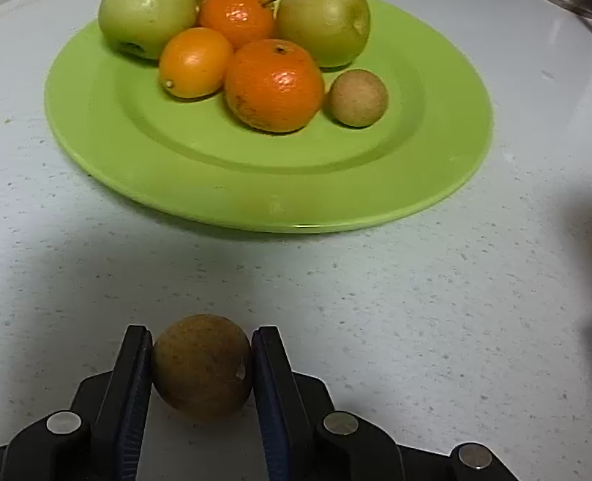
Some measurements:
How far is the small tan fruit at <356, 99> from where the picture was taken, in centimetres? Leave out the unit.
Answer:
18.6
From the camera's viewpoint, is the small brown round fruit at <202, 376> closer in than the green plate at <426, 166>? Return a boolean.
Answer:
true
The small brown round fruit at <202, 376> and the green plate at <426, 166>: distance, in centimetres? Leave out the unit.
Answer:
12.0
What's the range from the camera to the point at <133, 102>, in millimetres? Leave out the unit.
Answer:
192
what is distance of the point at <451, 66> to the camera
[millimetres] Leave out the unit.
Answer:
225
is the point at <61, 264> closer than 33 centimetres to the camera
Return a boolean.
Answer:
true
